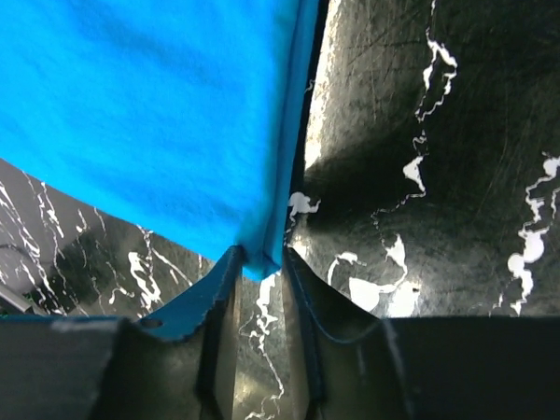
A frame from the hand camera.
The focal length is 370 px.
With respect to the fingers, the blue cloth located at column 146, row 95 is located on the left.
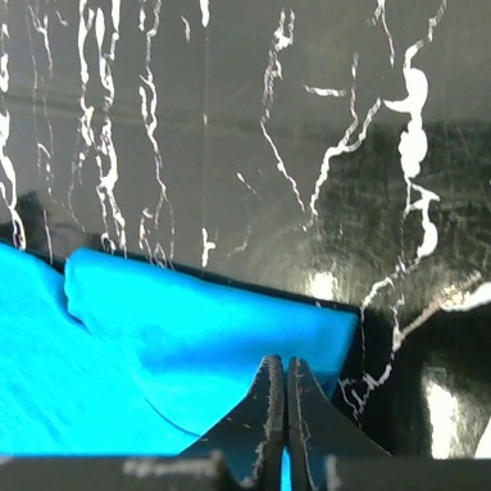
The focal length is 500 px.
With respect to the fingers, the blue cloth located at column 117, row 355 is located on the left.
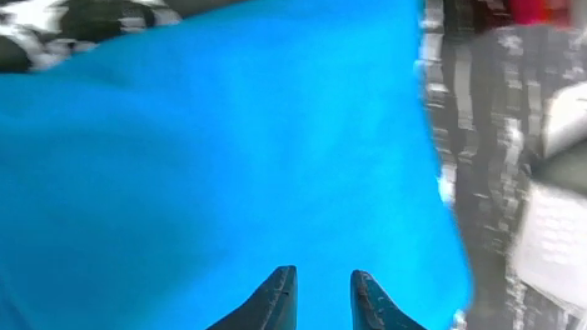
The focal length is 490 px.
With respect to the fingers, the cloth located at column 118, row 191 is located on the left.
